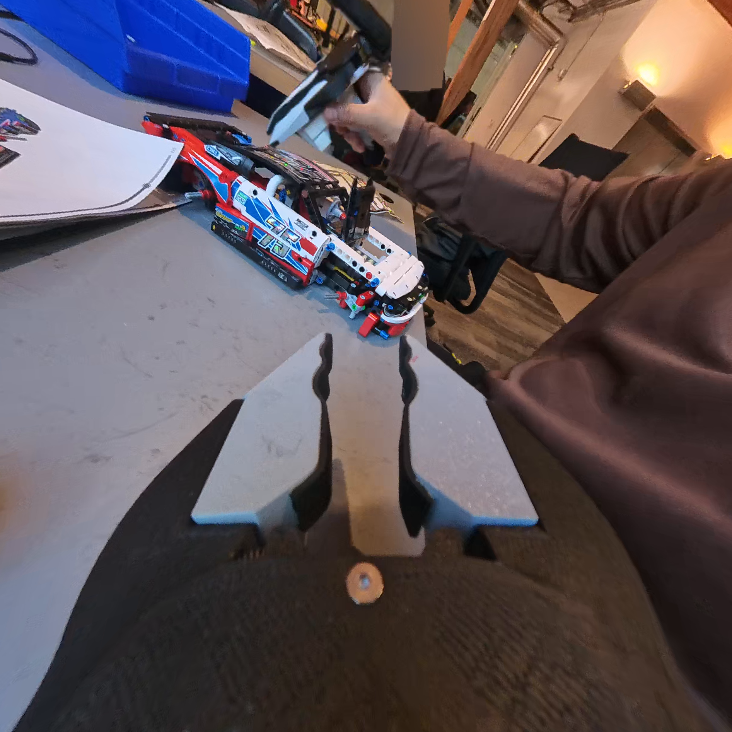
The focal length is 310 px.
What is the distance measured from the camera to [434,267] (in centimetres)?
114.8

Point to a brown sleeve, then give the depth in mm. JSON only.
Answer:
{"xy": [598, 236], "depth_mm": 371}

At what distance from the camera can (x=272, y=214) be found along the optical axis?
0.264 meters

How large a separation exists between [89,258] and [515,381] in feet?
1.145

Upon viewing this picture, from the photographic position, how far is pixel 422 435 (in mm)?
82

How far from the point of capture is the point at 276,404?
3.63 inches

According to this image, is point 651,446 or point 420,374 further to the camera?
point 651,446

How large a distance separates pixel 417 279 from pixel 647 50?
6.560 m

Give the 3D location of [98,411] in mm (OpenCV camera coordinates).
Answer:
(-127, 21, 149)

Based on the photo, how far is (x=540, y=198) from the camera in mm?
398

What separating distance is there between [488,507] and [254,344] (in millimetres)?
192

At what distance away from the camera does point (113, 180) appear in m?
0.260

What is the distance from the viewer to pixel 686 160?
465.3 cm

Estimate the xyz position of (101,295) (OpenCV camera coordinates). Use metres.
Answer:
(-0.161, -0.043, 0.190)

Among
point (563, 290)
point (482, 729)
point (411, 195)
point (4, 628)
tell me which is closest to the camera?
point (482, 729)

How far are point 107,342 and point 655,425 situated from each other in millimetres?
336

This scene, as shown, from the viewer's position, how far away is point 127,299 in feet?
0.646

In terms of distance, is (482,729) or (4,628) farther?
(4,628)

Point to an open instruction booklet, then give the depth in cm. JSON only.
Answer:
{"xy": [68, 168], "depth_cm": 24.6}

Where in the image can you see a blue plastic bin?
[157, 47]

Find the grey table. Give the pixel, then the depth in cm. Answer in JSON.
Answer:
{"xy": [116, 356], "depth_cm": 17.0}
